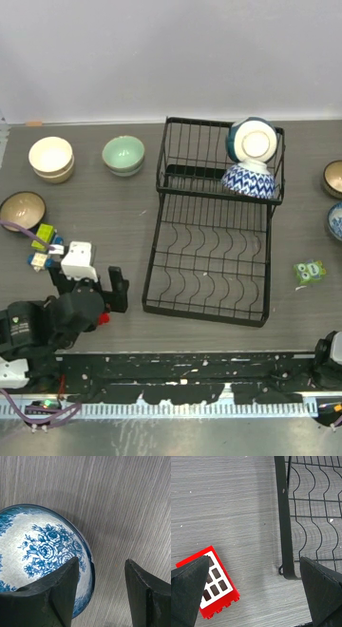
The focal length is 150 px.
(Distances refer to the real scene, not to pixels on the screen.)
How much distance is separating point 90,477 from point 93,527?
0.05 metres

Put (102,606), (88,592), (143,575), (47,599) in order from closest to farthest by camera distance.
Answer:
1. (47,599)
2. (143,575)
3. (88,592)
4. (102,606)

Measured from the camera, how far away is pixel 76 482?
0.17 m

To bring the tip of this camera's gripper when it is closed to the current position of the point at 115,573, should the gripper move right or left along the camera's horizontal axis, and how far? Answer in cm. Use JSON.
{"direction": "right", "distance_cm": 2.0}

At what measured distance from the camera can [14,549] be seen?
0.18m

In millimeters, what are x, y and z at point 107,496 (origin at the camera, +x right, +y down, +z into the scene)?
(24, -49, 166)

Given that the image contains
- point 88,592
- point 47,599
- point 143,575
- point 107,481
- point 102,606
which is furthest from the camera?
point 102,606

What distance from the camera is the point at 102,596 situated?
195mm

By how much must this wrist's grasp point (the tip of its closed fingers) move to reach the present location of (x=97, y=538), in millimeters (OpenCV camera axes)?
(-1, -23, 32)

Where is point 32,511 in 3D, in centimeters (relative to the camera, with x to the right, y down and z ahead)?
(-4.6, -2.7, 14.5)

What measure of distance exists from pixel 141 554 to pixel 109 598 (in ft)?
0.23

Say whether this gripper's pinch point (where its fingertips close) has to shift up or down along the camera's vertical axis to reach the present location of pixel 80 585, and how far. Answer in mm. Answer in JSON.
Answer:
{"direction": "down", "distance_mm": 24}

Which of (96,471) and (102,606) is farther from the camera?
(102,606)

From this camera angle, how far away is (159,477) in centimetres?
14.5

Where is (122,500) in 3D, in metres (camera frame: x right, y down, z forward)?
(0.040, -0.044, 0.162)

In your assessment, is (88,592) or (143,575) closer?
(143,575)

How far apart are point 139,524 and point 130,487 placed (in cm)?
3.9

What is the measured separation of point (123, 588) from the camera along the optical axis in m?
0.18

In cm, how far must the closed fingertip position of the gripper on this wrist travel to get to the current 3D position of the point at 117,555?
3.6

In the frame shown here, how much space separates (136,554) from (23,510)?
0.12 m

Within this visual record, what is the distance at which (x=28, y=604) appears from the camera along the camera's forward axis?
52 millimetres

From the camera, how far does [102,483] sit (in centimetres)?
16.5

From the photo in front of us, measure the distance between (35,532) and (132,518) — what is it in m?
0.11

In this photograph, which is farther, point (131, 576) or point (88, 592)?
point (88, 592)

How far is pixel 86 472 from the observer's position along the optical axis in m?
0.17

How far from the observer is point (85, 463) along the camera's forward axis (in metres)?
0.17

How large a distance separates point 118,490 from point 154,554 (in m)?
0.08
